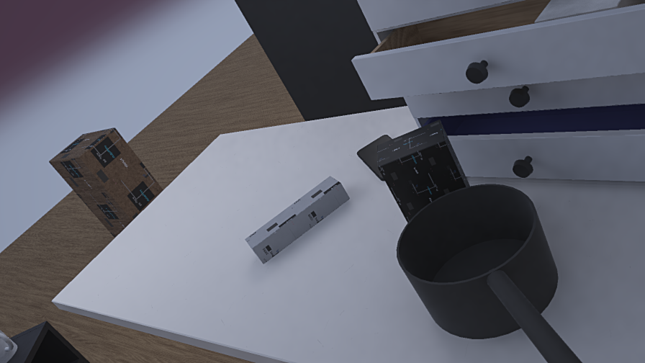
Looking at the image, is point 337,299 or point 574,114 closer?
point 337,299

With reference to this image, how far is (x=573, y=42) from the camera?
25.10 inches

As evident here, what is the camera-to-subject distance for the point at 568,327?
61.9cm

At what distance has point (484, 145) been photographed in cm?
84.7

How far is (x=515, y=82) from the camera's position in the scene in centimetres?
72.0

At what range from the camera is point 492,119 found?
1013mm

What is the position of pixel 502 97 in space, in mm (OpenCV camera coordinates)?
(261, -122, 834)

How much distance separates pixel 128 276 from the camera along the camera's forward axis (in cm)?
123.6

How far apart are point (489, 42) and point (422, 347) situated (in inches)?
14.92

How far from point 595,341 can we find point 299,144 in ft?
2.878

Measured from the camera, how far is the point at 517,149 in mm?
814

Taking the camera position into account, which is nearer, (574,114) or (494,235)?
(494,235)

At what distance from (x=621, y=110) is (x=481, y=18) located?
0.249 m

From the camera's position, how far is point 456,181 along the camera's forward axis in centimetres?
75.2

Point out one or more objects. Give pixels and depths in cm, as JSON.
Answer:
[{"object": "box", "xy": [297, 219], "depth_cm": 101.8}, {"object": "pot", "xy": [474, 248], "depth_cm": 78.2}]

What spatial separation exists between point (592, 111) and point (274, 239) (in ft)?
1.822

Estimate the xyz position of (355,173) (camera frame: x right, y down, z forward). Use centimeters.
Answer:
(6.4, -1.5, 111.6)

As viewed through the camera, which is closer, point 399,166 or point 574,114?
point 399,166
